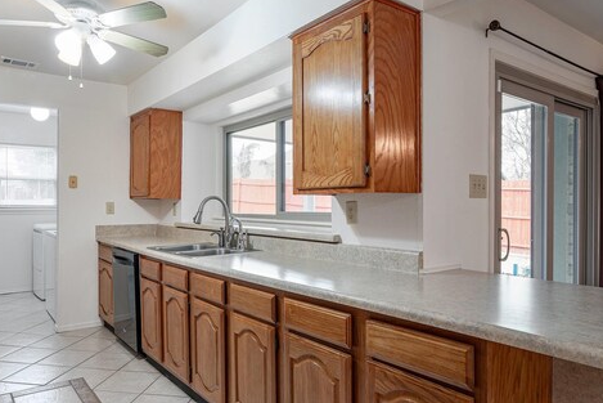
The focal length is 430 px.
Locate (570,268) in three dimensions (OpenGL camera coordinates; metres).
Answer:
(1.81, -0.45, -3.08)

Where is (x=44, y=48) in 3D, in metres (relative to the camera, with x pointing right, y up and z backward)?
(-1.86, 1.11, -3.02)

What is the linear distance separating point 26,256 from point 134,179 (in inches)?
97.6

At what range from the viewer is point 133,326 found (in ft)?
10.2

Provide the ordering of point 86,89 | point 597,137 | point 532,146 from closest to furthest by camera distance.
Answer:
1. point 532,146
2. point 597,137
3. point 86,89

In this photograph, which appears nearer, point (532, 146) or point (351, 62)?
point (351, 62)

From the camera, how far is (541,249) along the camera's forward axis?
273cm

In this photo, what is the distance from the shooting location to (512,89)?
8.18 feet

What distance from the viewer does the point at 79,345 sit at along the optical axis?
335 centimetres

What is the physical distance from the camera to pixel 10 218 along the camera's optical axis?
203 inches

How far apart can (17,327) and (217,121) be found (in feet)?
8.62

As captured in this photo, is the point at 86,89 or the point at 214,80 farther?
the point at 86,89

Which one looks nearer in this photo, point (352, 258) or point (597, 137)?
point (352, 258)

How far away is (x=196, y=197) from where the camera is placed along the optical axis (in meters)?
3.89

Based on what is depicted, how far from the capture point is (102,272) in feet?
12.5

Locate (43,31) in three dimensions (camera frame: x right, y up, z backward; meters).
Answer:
(-1.71, 1.12, -2.75)

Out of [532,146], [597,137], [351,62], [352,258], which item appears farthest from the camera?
[597,137]

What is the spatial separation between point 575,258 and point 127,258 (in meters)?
3.17

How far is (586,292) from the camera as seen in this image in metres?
1.57

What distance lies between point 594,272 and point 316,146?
242 cm

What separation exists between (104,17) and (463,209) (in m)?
1.96

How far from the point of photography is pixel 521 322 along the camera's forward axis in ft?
3.88

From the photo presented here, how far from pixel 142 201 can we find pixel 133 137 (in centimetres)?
63
